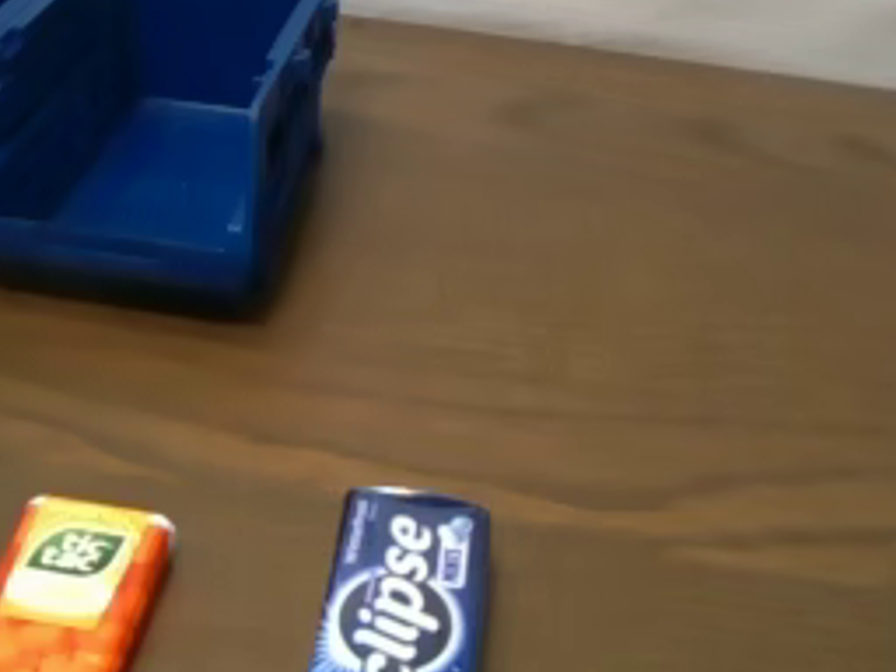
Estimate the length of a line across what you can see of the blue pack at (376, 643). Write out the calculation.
Real size ≈ 3.7 cm
Edge pixels: (318, 638), (481, 654)
Size in the image = √((481 - 318)² + (654 - 638)²) = 164 px
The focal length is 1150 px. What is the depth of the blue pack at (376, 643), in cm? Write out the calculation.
Depth = focal length · real size / size in the image = 1150 · 3.7 / 164 = 25.9 cm
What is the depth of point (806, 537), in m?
0.333
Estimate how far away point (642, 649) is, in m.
0.294
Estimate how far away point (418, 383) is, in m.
0.374
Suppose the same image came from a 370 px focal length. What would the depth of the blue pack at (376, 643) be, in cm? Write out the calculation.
Depth = focal length · real size / size in the image = 370 · 3.7 / 164 = 8.3 cm
